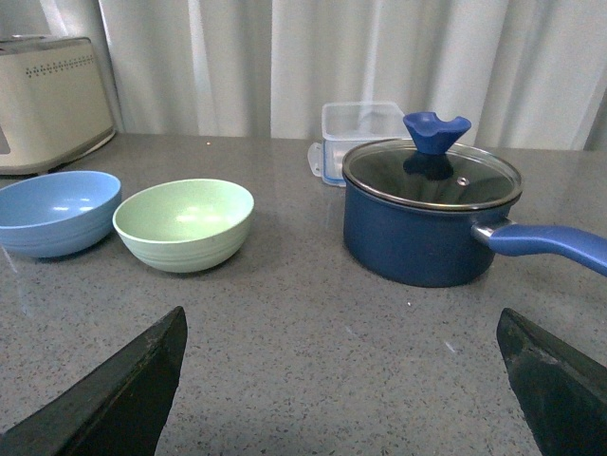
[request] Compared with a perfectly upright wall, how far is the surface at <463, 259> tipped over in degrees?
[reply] 6
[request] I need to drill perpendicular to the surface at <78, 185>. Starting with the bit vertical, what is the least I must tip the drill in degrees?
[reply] 63
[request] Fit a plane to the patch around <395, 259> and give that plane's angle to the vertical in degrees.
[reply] 4
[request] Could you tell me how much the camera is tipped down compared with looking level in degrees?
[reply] 30
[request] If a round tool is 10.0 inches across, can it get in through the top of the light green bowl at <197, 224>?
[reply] No
